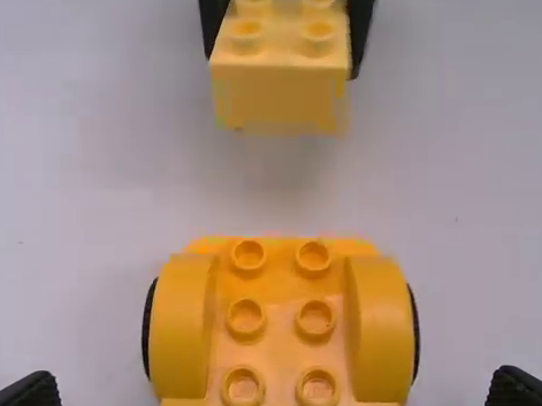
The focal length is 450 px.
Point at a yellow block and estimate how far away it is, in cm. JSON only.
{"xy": [279, 64], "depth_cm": 9.9}
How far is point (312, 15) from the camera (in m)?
0.11
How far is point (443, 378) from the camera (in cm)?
11.8
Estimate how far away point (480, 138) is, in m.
0.17
